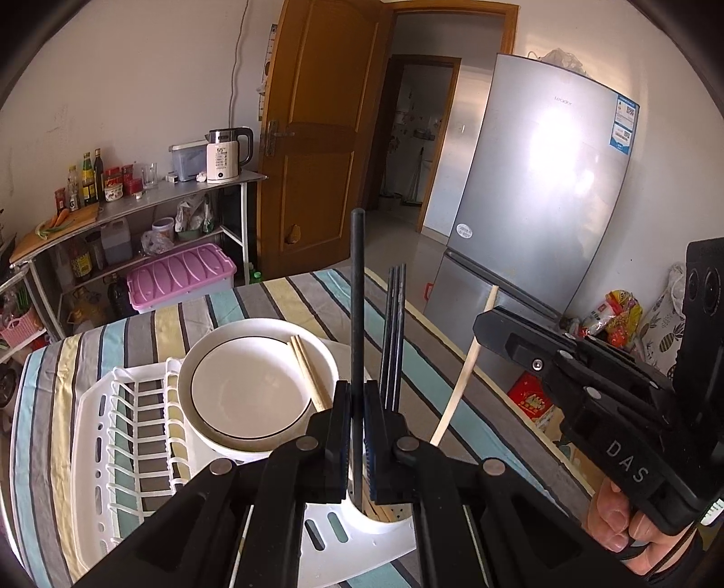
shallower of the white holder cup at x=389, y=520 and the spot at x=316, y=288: the white holder cup at x=389, y=520
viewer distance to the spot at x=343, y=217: 71.1 inches
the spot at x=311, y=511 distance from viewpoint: 8.3 inches
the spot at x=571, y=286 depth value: 26.8 inches
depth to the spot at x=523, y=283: 31.3 inches
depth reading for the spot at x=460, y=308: 39.5 inches
